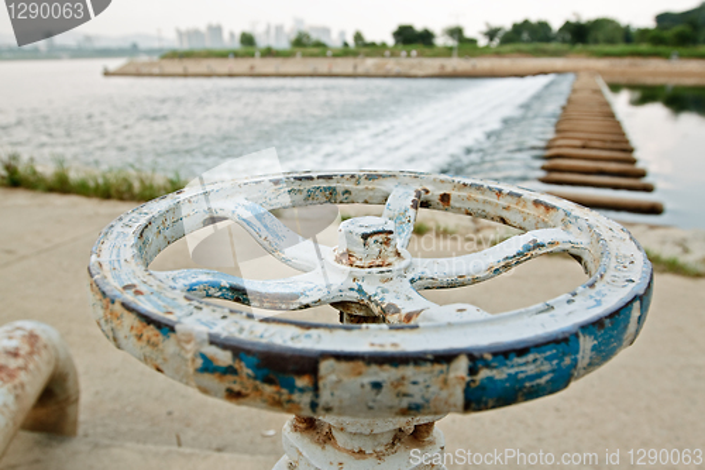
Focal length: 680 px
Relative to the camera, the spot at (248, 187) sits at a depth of 0.671 metres.
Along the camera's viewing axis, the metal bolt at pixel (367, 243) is 0.539 metres out.
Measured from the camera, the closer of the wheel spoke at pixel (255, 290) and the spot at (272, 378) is the spot at (272, 378).
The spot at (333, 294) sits 0.534 metres from the camera.
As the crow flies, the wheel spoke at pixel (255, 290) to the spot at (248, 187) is 0.173 metres.
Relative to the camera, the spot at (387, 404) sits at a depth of 0.381 metres.
